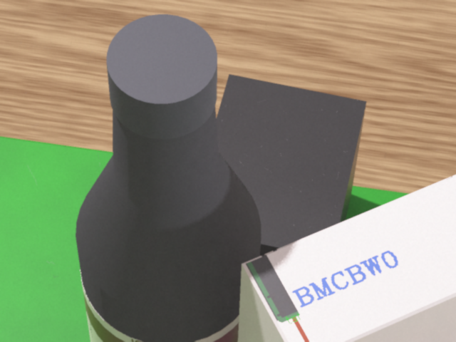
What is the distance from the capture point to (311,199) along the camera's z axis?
0.563 meters

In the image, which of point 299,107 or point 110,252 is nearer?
point 110,252

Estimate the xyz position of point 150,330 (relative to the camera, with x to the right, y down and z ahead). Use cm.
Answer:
(-2.5, 5.1, 47.4)

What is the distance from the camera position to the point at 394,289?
42.3cm

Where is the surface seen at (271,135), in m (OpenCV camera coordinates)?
(0.017, -0.014, 0.578)

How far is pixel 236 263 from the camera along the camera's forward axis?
0.463 metres

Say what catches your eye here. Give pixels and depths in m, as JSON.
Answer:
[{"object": "bottle", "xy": [164, 197], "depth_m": 0.430}]

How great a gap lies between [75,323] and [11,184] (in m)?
0.074

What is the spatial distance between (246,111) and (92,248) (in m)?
0.140

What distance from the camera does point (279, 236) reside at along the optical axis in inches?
21.81

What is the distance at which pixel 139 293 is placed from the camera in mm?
458

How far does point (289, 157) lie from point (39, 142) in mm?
139

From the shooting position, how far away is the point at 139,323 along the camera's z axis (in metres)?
0.471

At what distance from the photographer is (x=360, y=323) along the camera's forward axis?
1.368 ft

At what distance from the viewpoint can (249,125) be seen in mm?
580

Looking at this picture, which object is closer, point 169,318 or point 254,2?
point 169,318

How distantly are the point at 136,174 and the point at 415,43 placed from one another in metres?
1.303
